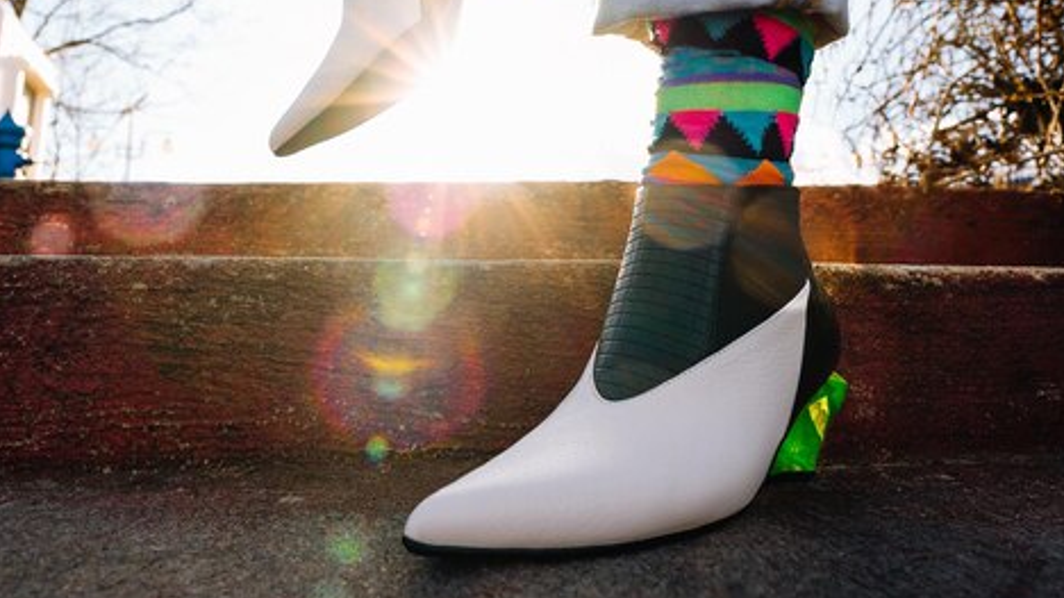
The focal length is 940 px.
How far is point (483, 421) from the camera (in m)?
0.677
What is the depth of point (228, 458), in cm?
66.4
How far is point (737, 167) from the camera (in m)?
0.581
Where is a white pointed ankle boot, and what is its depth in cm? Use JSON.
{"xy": [669, 396], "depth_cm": 53.5}
